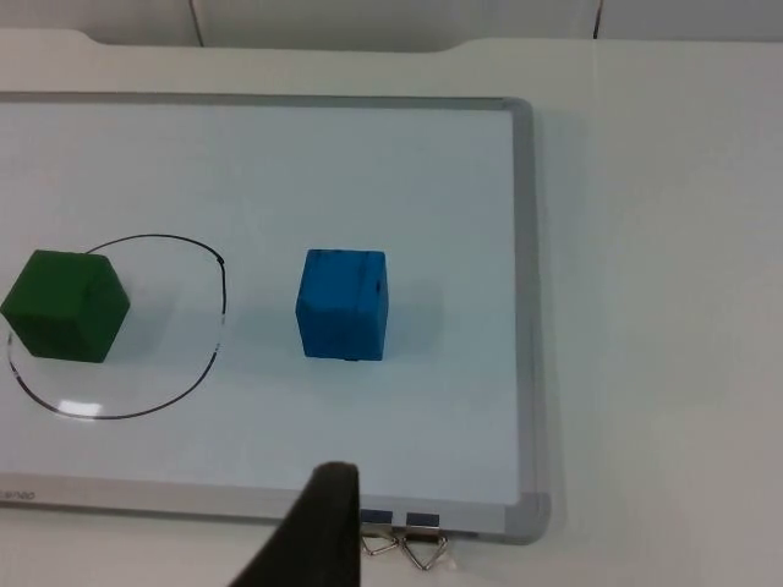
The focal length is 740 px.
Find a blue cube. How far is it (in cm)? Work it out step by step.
Pixel: (344, 306)
Edges: (342, 250), (342, 358)
Apparent size = 358 - 250 = 108 px
True size: about 6.8 cm
Depth = focal length * true size / apparent size = 740 * 6.8 / 108 = 46.6 cm
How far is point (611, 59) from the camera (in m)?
0.683
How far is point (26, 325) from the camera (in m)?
0.448
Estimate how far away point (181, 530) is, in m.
0.409
